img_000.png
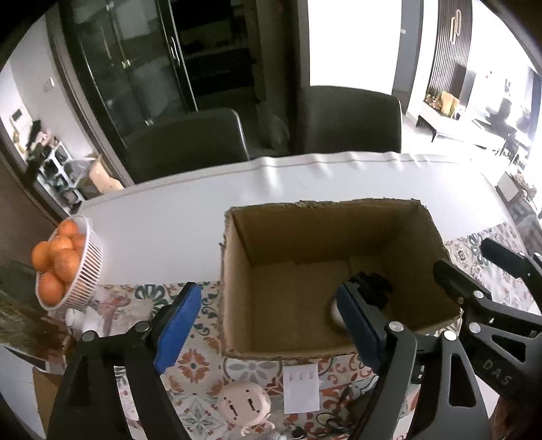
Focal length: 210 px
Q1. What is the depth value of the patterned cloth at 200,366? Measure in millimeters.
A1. 258mm.

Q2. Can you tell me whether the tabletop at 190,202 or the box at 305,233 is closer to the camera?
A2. The box, it seems.

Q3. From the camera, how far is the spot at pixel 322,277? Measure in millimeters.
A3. Estimated at 316mm.

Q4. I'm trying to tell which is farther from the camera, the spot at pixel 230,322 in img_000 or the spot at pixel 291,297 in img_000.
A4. The spot at pixel 291,297 in img_000 is the more distant one.

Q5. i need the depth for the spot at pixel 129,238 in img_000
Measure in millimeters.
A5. About 401mm from the camera.

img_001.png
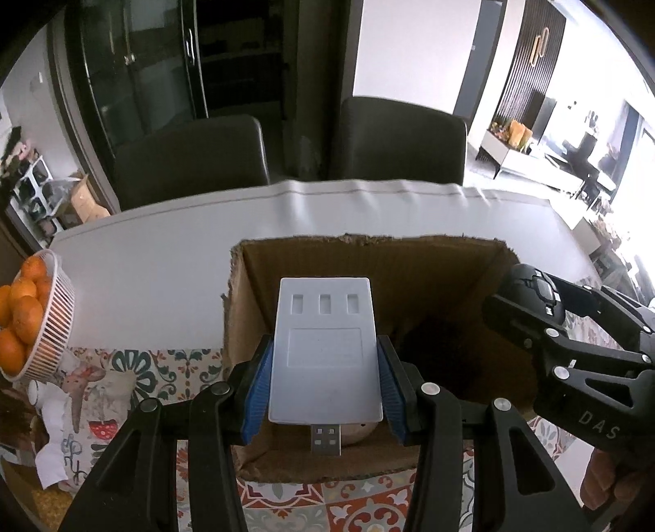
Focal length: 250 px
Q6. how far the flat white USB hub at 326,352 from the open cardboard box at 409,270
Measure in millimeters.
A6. It's about 125mm.

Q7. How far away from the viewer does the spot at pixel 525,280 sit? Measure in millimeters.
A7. That's 112mm.

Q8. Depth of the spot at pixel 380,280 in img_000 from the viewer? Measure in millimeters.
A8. Approximately 278mm.

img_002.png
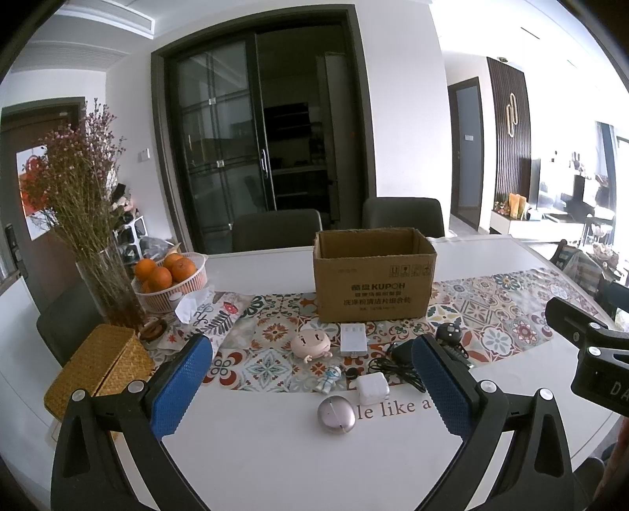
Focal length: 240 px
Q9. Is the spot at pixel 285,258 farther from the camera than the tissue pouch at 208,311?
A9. Yes.

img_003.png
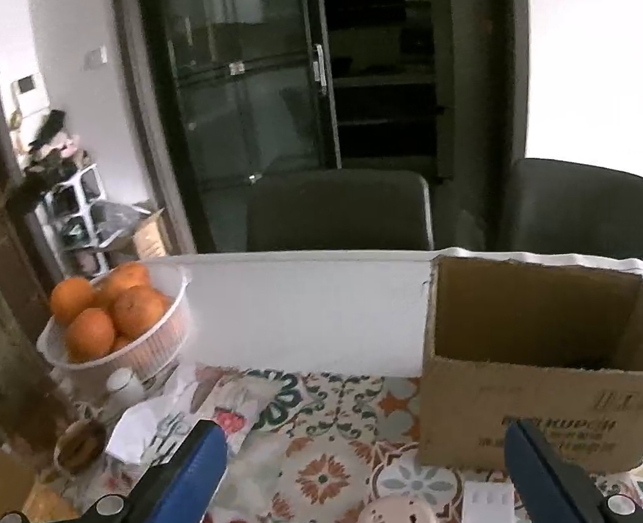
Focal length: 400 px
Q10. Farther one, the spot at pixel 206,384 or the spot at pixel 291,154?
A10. I'd go with the spot at pixel 291,154.

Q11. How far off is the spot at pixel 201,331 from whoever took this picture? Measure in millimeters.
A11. I'd say 582mm.

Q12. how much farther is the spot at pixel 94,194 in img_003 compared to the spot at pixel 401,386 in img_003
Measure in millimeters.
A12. 1267mm behind.

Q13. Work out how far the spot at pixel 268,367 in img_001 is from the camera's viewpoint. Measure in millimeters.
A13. Approximately 99mm.

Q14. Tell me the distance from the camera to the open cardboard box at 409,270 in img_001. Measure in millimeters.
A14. It's 203mm away.

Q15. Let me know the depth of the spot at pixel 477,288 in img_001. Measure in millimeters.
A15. The depth is 234mm.

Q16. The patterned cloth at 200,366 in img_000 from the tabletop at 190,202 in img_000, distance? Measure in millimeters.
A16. Somewhere around 333mm.

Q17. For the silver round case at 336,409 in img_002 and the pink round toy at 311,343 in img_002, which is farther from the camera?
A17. Looks like the pink round toy.

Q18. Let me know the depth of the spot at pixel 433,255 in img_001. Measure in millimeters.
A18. Roughly 189mm from the viewpoint.

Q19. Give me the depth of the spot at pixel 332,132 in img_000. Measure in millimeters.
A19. Looks like 608mm.

